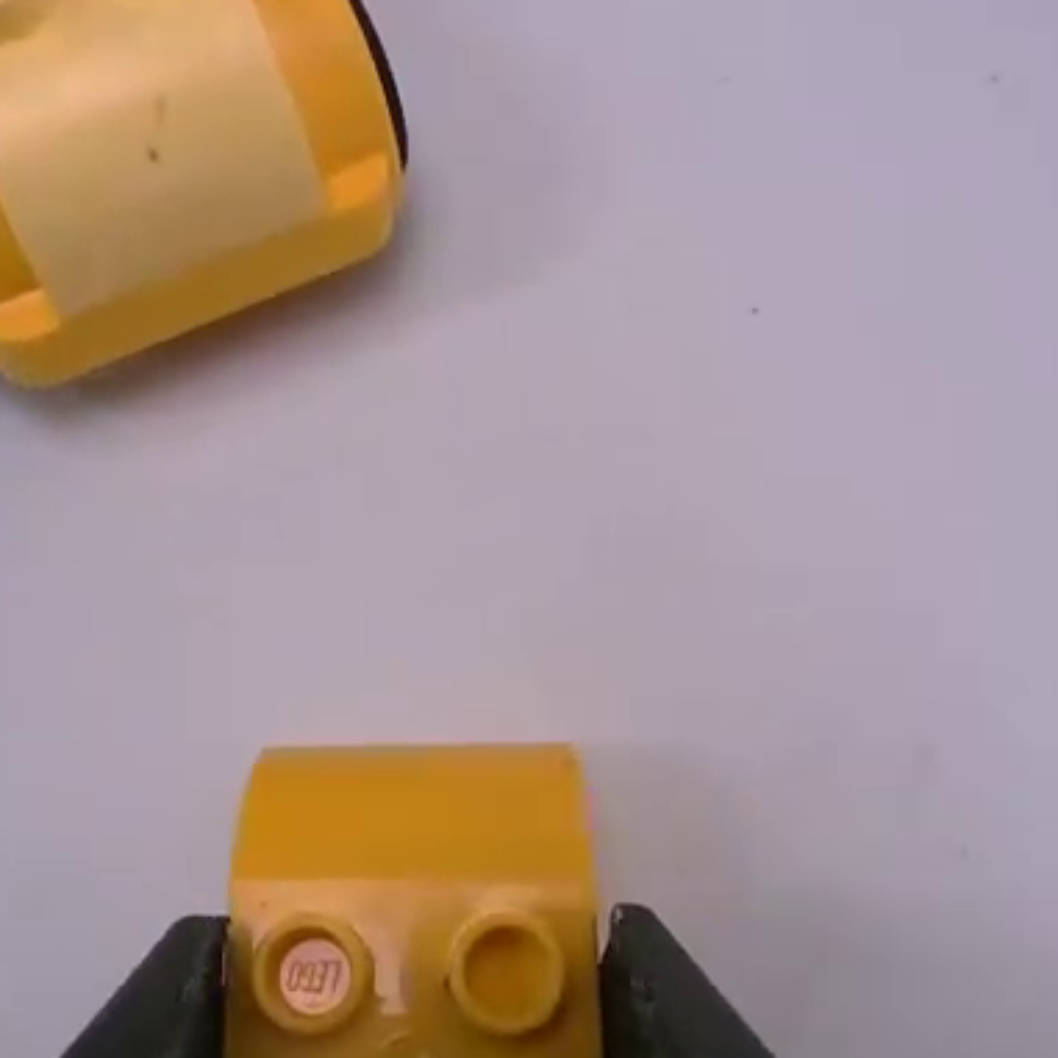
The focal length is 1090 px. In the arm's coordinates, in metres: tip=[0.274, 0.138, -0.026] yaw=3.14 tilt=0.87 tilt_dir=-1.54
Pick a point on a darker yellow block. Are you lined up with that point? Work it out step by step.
Darker yellow block: at (409, 828)
Spot straight below the gripper: (419, 975)
Offset right in the image: about 0.000 m
Offset up in the image: about 0.010 m
Image right, in the arm's axes = (cos(yaw), sin(yaw)) = (cos(3.14), sin(3.14)) = (-1.000, 0.002)
Image up, in the arm's axes = (-sin(yaw), cos(yaw)) = (-0.002, -1.000)
Move = offset right * image right + offset up * image up = 0.000 * (-1.000, 0.002) + 0.010 * (-0.002, -1.000) = (0.000, -0.010) m
Target = tip + move = (0.274, 0.138) + (0.000, -0.010) = (0.274, 0.128) m
Length of the move = sqrt(0.000^2 + (-0.010)^2) = 0.010 m
Lined up (within 0.02 m)? 0.010 < 0.02, so yes
